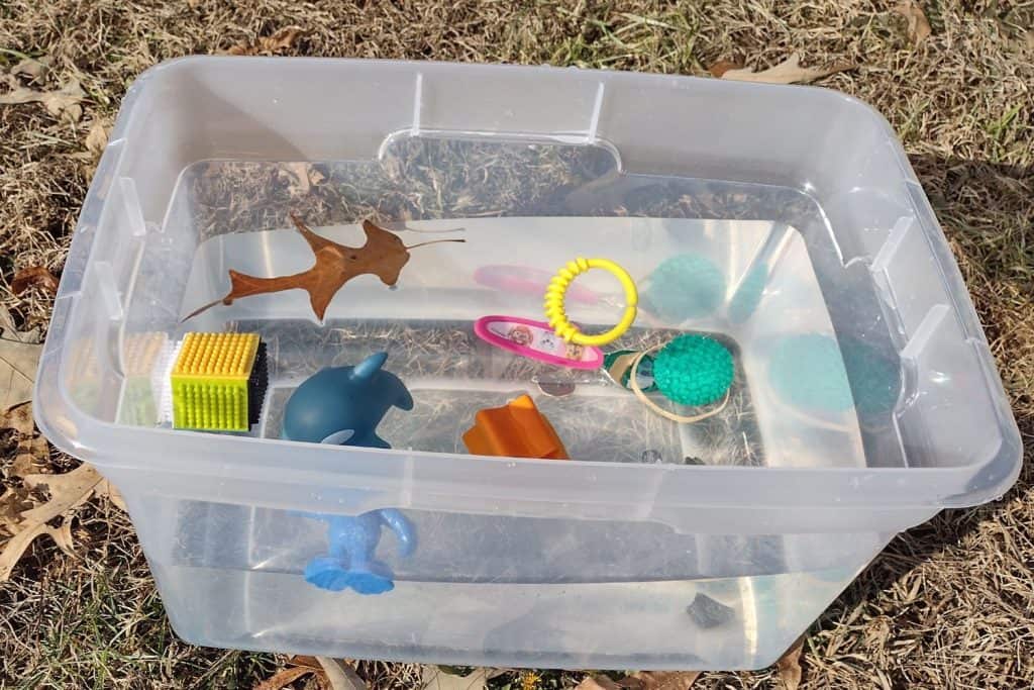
- Estimate how far the yellow plastic block @ <213, 381> lies from the floating toy @ <344, 404> in the physical scene.
- about 7.2 centimetres
- Seen from the camera, which is farther off, point <956, 175> or the floating toy @ <344, 404>?
- point <956, 175>
- What's the distance from my viewpoint to the orange plastic block @ <514, 432>?
- about 85.7 centimetres
- How much distance separates the camera from the yellow plastic block @ <213, 381>?
- about 81.4 centimetres
- Looking at this photo, what's the depth of point <1006, 187>?
- about 100.0 centimetres
- distance from camera to the yellow plastic ring @ <561, 291>?
- about 92.2 centimetres
- What's the depth of point <573, 205> in this frame?
- about 91.8 centimetres
